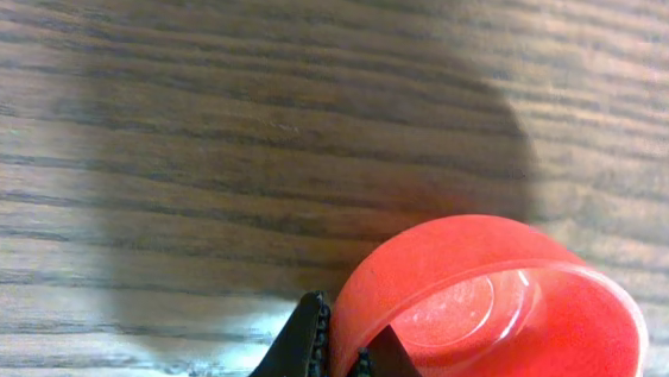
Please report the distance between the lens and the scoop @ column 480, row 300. 105 mm.
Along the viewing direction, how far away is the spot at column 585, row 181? 110 mm.
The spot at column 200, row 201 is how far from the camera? 94 mm.
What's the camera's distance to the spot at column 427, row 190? 103 mm.
